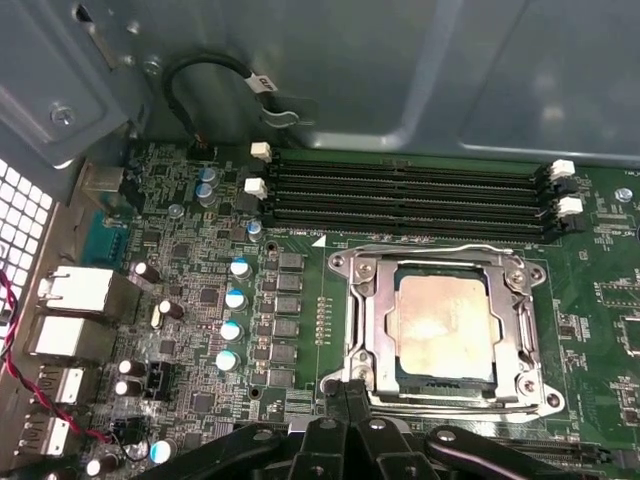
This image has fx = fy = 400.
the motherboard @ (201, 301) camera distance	18.0 cm.
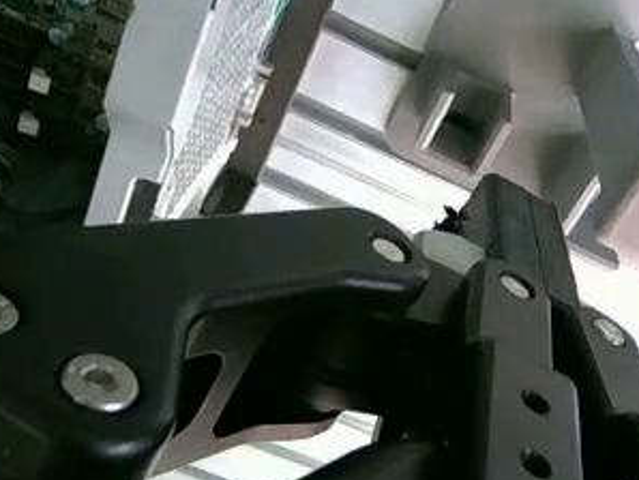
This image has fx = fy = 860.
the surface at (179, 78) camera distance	20.4 cm.
